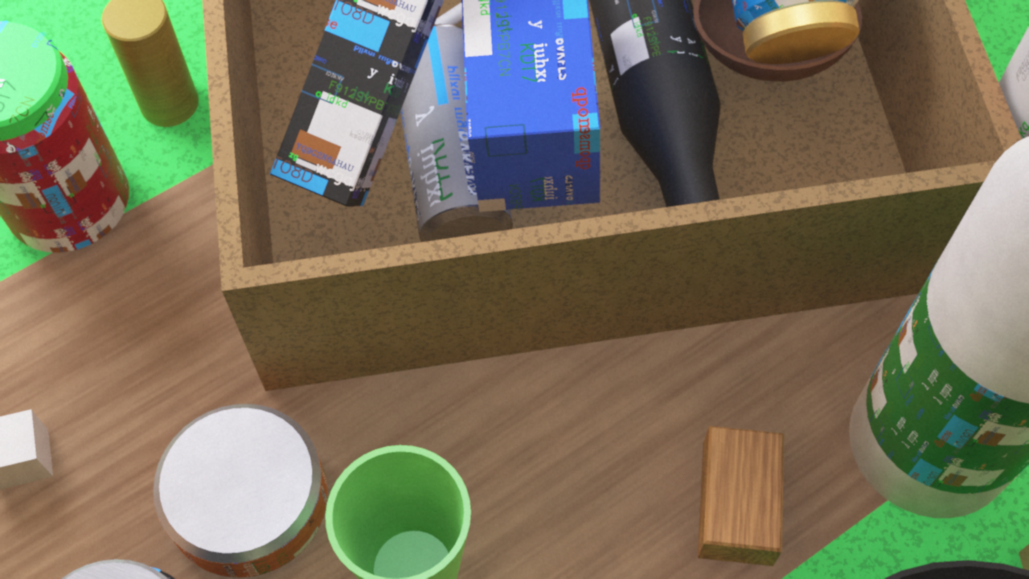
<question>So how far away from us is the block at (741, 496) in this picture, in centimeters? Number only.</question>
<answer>66.9</answer>
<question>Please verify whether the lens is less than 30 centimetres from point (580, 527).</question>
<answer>No.</answer>
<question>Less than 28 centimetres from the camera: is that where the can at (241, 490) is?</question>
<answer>No.</answer>
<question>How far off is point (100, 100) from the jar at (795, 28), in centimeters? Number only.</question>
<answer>42.4</answer>
